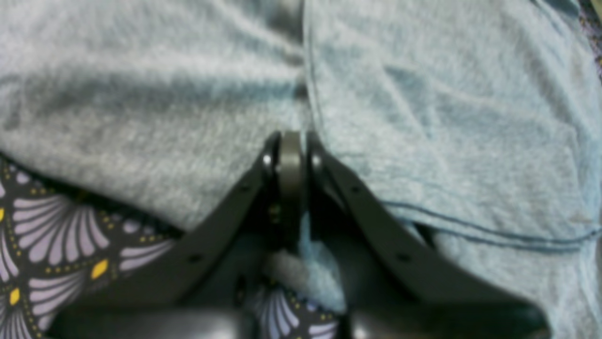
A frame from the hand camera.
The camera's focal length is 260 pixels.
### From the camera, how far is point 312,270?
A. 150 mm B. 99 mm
B

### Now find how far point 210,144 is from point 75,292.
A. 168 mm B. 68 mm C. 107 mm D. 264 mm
B

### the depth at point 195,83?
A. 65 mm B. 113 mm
B

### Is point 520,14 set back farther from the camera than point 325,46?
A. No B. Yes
B

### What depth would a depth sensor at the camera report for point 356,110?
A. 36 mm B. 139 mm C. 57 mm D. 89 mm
B

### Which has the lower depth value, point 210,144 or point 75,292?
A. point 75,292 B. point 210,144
A

